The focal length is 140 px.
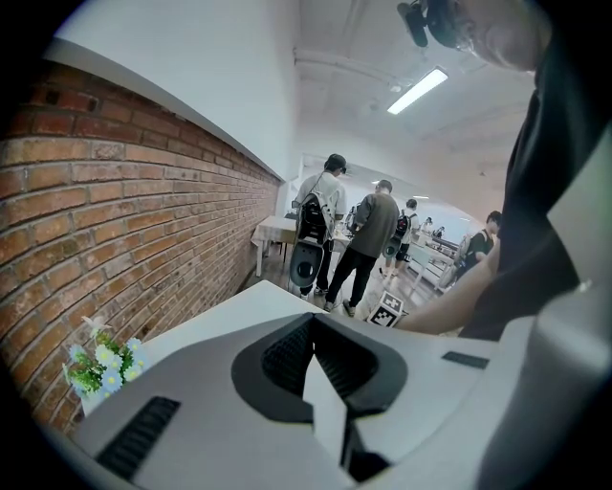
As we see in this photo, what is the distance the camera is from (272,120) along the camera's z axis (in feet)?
3.62

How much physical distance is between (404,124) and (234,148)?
3797mm

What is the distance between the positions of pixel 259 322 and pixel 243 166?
1.21 m

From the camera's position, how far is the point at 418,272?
125.33 inches

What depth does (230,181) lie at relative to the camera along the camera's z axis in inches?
38.14

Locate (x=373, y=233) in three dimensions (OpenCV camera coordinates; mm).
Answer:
(602, -97, 1269)

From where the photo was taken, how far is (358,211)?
129.7cm

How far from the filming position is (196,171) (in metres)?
0.58

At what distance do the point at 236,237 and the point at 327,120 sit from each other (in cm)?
307.4

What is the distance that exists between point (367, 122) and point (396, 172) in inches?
52.50

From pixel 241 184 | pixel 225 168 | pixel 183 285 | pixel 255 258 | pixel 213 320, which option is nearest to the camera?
pixel 213 320

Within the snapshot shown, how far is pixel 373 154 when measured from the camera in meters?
2.78

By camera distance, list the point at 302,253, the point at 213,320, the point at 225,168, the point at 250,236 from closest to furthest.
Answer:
1. the point at 213,320
2. the point at 225,168
3. the point at 302,253
4. the point at 250,236

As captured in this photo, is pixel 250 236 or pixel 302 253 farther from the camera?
pixel 250 236

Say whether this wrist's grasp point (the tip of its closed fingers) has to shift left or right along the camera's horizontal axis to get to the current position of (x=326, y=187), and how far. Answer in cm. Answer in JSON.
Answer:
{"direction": "right", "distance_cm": 16.3}

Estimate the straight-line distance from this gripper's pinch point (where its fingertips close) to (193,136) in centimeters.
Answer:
86.3

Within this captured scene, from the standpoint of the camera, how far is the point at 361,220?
1.26 metres

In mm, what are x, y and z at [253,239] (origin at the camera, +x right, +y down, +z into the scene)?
(-674, -59, 1736)

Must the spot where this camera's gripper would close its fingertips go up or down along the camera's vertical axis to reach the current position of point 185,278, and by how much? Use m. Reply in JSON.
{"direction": "down", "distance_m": 0.128}

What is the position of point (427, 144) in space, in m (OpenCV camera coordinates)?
(2.982, -2.482, 2.561)

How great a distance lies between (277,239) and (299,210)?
0.63 meters

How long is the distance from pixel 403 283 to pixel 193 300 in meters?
3.34

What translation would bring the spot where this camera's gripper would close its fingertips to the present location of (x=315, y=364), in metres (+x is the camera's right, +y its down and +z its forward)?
(0.013, 0.300, 0.246)

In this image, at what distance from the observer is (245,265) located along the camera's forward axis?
166.5 cm

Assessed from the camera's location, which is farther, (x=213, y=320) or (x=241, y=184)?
(x=241, y=184)

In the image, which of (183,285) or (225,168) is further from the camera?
(225,168)

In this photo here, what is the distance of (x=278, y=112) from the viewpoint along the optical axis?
120.4 centimetres
